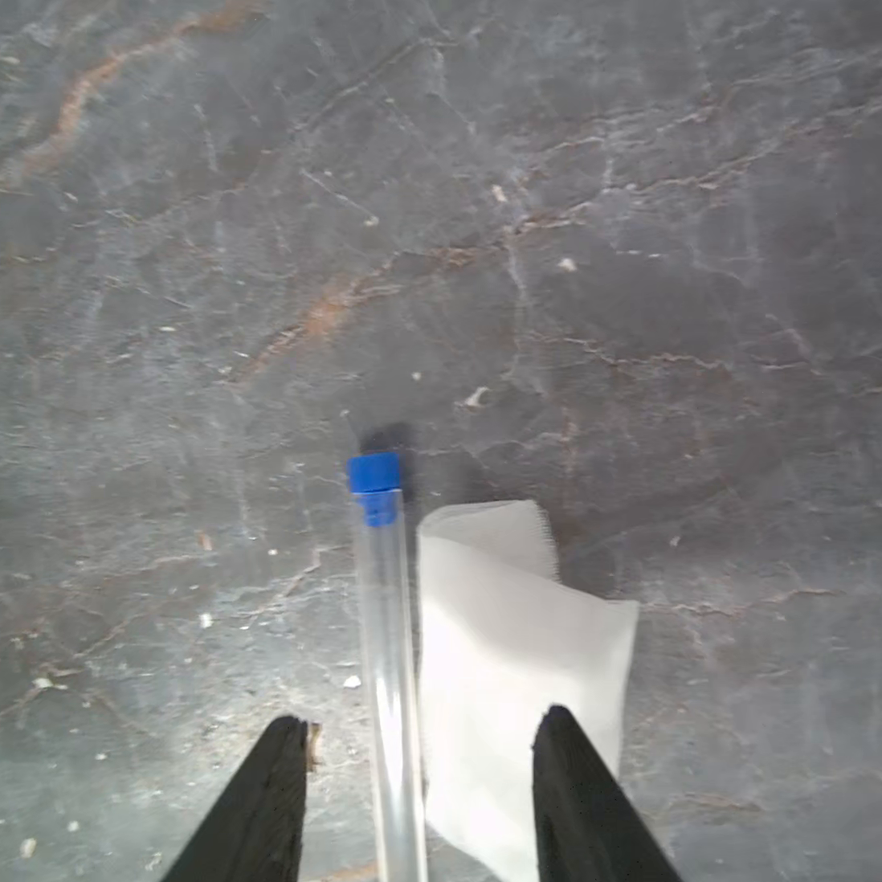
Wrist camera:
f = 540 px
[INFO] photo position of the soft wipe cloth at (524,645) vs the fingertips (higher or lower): higher
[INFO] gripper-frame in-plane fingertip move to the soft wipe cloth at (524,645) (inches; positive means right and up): (+1.3, -1.4)
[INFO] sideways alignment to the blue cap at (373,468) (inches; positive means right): -0.5
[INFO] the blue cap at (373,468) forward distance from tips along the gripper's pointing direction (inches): 3.5
